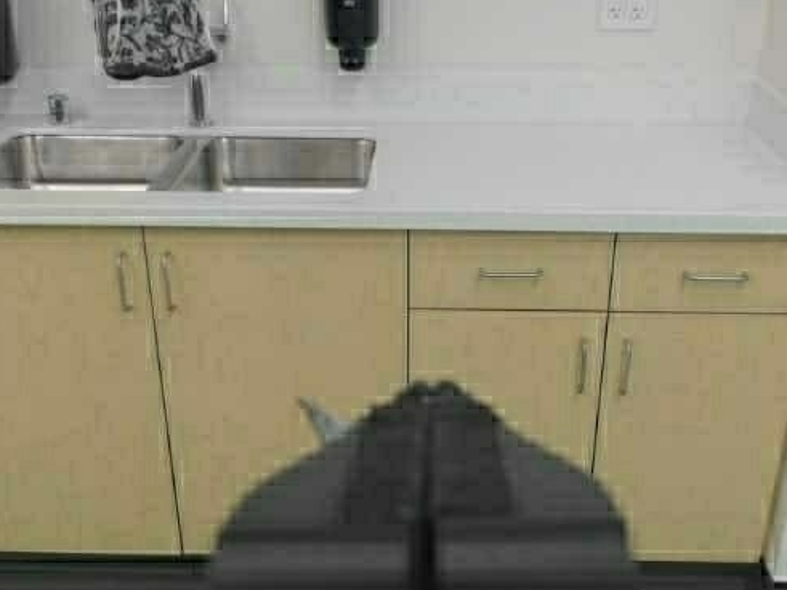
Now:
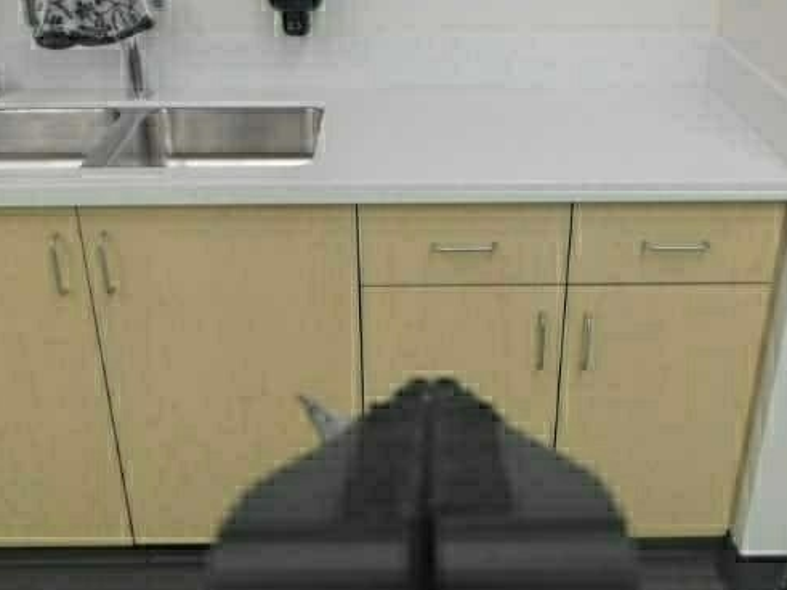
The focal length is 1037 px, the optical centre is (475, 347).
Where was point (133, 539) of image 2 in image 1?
[182, 551]
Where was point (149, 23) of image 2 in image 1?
[213, 56]
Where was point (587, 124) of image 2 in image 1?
[630, 158]
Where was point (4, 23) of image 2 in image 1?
[74, 52]
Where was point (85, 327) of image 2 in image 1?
[145, 343]
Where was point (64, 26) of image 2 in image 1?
[134, 58]
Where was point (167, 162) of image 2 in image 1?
[225, 188]
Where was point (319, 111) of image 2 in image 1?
[371, 142]
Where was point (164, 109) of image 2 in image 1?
[224, 138]
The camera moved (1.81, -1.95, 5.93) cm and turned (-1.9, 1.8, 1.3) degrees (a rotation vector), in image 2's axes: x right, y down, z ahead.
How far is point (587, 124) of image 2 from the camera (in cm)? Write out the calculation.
Match in image 1: (630, 158)
Lens distortion: small
With the camera's turn undone = (630, 158) rotated by (1.9, -1.8, -1.3) degrees = (593, 120)
Disparity in x = 593 − 587 = 6 px, too small to triangulate
Estimated depth ≈ 180.4 cm
